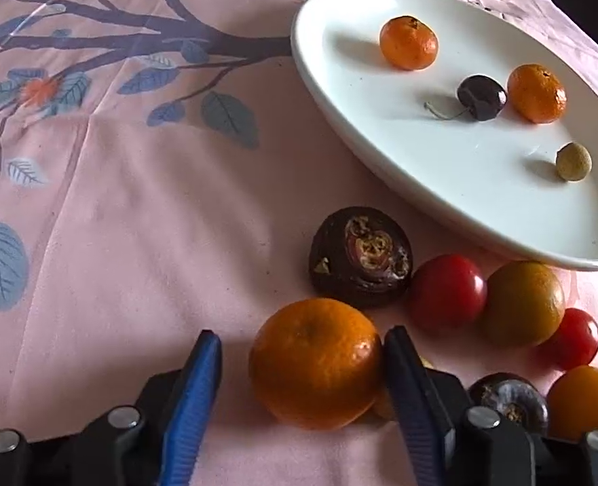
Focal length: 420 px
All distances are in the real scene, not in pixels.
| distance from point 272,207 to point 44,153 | 4.3 in |
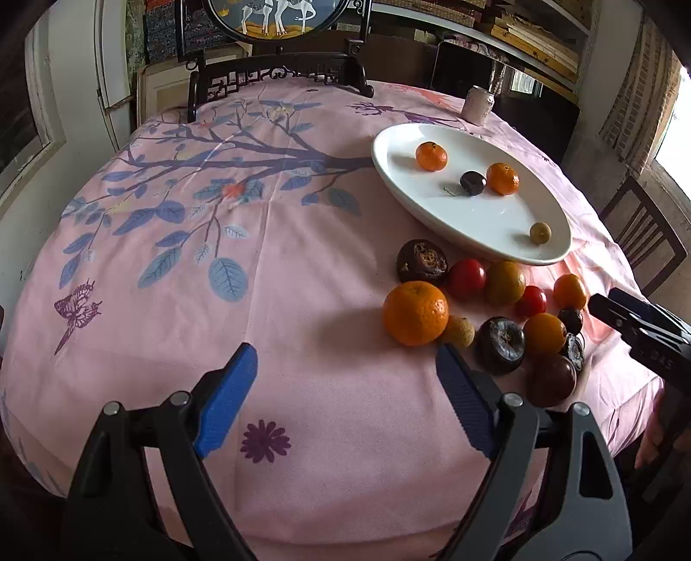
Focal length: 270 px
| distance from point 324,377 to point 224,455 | 3.0 in |
